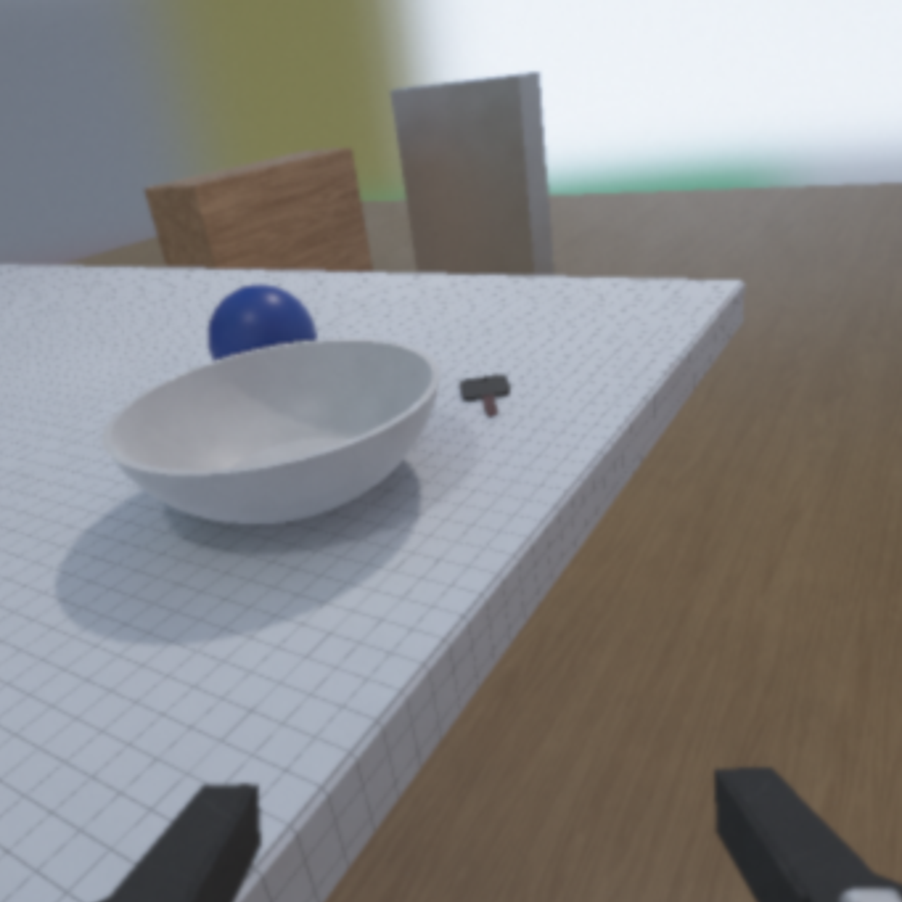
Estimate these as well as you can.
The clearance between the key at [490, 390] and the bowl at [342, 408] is 4.0 centimeters.
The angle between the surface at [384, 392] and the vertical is 36 deg.
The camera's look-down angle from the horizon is 26 deg.
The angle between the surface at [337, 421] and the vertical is 52 deg.
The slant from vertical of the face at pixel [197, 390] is 22 deg.
